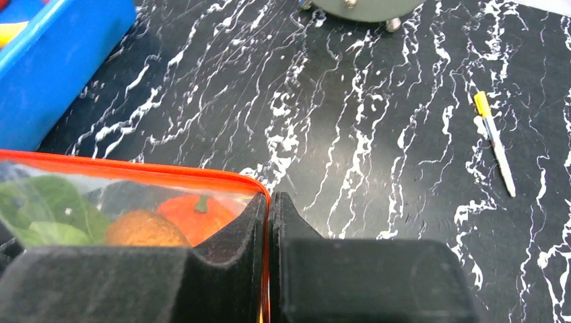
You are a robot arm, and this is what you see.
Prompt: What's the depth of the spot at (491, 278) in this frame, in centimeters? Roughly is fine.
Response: About 35cm.

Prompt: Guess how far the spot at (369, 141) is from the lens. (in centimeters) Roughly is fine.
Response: Around 42cm.

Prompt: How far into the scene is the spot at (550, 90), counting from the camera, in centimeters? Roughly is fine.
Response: Somewhere near 46cm.

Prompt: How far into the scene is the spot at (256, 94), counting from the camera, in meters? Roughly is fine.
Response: Its depth is about 0.44m.

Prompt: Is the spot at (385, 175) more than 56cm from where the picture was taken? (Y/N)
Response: N.

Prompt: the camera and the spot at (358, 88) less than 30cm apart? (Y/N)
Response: N.

